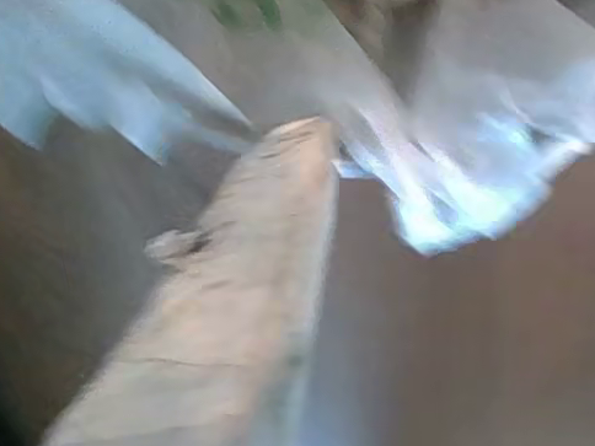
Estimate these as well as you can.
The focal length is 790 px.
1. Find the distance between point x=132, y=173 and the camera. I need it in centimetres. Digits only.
59.1
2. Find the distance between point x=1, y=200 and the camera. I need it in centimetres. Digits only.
60.9
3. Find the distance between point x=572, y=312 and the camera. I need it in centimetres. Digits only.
66.8
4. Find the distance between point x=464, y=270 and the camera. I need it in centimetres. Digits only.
64.1
